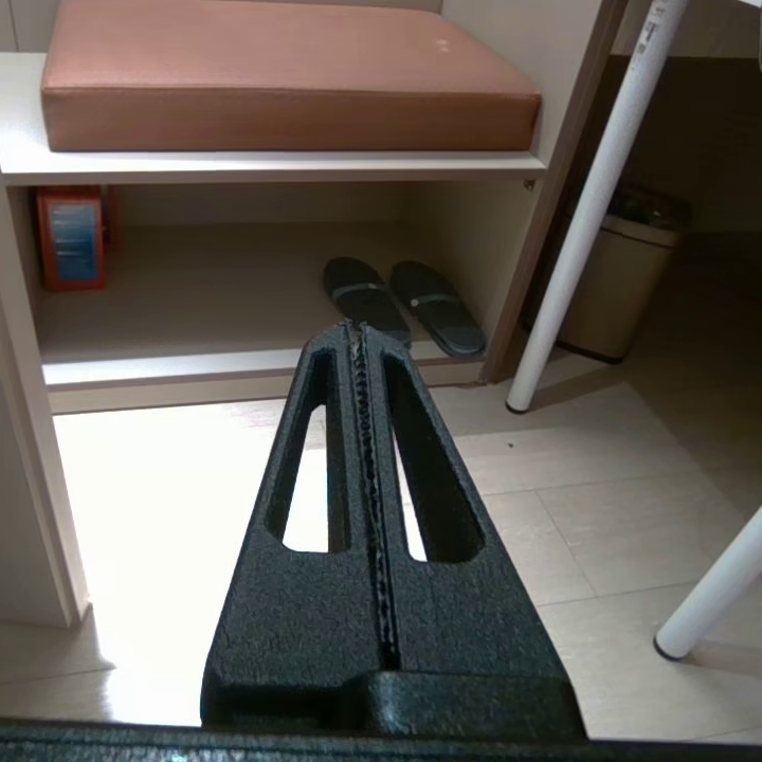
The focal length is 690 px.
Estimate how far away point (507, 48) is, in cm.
107.8
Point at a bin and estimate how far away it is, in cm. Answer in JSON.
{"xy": [612, 286], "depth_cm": 126.9}
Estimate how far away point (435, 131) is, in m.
0.995
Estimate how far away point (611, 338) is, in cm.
133.3
